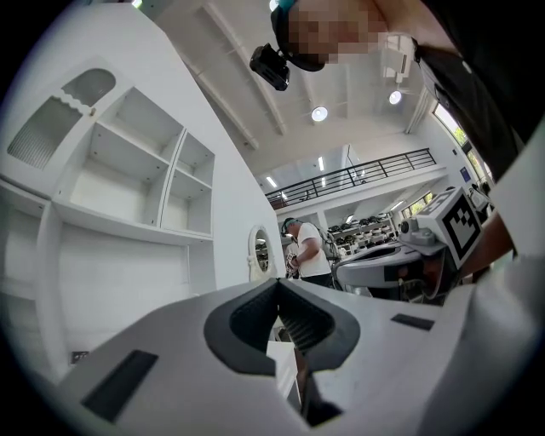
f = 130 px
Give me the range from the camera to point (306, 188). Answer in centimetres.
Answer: Roughly 446.8 centimetres
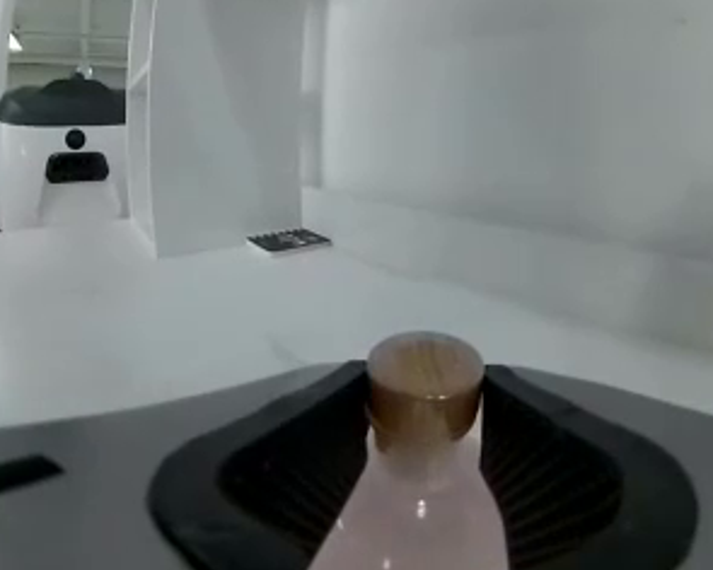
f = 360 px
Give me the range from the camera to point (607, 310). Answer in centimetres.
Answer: Roughly 27.2 centimetres
